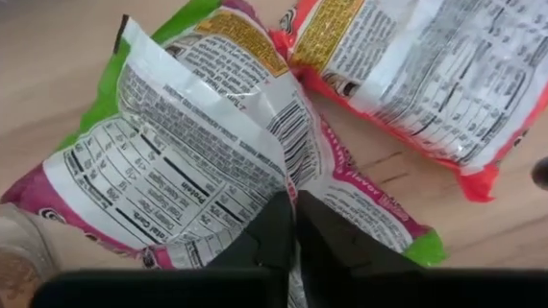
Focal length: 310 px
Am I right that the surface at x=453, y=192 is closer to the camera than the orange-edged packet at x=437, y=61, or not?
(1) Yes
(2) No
2
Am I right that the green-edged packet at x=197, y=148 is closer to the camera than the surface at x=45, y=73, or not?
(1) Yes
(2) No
1
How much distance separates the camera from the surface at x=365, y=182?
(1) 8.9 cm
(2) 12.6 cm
2
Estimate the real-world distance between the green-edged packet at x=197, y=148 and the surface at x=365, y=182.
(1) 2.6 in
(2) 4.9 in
1
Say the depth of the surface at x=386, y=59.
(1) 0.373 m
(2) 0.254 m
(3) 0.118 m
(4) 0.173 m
3
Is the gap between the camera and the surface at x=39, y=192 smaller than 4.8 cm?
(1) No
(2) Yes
1
